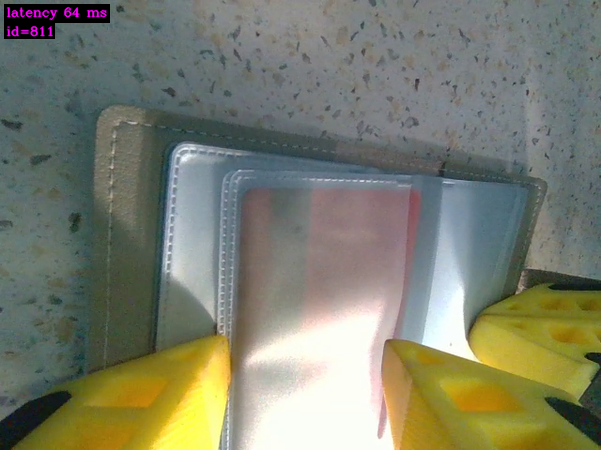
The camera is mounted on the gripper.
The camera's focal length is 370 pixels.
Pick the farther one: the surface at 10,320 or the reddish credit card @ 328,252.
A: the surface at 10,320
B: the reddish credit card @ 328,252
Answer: B: the reddish credit card @ 328,252
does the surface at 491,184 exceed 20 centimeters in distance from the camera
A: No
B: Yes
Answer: A: No
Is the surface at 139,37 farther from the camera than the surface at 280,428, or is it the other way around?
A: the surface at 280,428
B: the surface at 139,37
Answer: A: the surface at 280,428
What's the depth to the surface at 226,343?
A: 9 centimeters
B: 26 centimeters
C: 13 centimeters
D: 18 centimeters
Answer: A: 9 centimeters
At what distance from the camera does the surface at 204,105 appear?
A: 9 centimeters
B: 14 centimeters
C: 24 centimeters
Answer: A: 9 centimeters
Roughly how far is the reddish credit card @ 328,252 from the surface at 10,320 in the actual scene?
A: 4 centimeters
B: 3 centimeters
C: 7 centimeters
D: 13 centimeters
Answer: C: 7 centimeters
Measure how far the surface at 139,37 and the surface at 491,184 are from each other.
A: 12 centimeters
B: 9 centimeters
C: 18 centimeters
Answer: A: 12 centimeters
